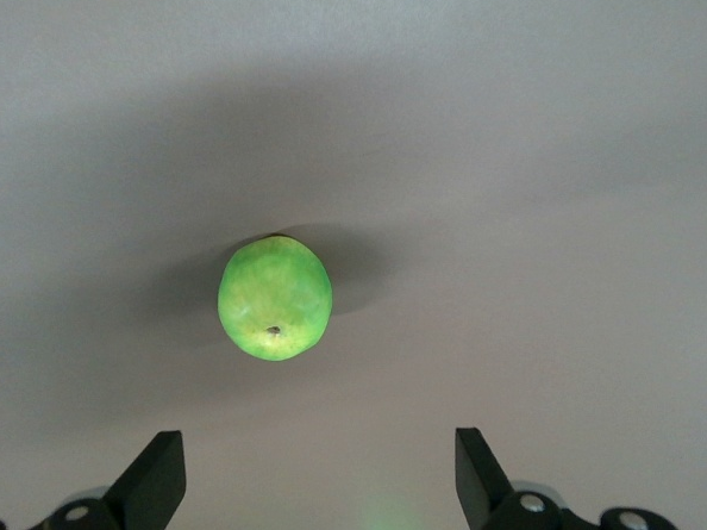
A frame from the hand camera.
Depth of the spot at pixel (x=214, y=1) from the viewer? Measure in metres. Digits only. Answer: 0.27
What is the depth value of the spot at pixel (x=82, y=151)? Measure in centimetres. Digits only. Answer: 30
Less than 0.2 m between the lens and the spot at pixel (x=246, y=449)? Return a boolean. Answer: false
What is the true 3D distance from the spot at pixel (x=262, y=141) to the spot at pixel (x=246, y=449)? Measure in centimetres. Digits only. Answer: 29
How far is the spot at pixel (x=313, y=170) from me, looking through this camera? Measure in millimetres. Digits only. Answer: 317
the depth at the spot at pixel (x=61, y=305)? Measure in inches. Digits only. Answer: 14
